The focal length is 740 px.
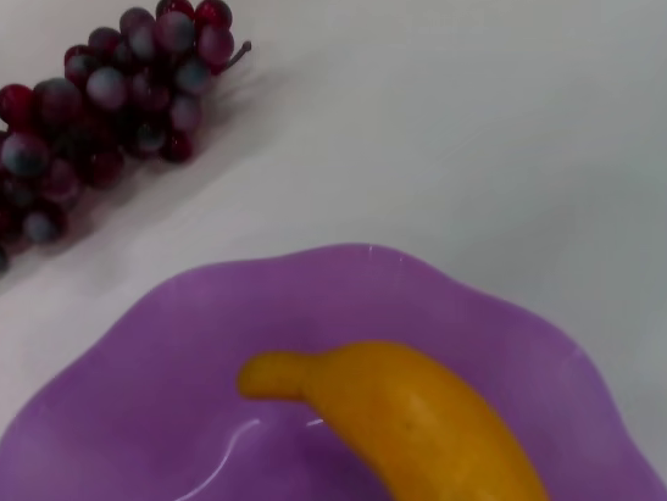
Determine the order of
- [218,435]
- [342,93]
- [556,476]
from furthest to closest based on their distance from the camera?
[342,93] > [218,435] > [556,476]

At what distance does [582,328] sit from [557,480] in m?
0.082

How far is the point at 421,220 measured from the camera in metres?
0.337

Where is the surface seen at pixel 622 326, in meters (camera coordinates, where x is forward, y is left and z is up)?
(0.305, -0.119, -0.031)

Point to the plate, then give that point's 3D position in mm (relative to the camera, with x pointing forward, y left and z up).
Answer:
[170,363], at (273, 60, -42)

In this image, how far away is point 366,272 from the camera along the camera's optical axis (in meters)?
0.276

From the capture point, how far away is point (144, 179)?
355 mm

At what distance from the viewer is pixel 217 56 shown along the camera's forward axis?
0.333m

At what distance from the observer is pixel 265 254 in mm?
331

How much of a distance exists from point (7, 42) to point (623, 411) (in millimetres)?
361

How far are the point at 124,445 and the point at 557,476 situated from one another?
0.148 metres

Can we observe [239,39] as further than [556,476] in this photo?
Yes

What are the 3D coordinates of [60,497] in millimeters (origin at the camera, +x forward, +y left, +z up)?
(247, 90, -82)

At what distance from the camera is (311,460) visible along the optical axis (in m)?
0.280

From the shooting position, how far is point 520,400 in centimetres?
25.4

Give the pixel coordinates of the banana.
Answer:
(426, 426)

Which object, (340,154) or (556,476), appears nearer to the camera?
(556,476)

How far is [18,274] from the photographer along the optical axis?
330 millimetres

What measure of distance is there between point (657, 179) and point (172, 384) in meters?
0.235
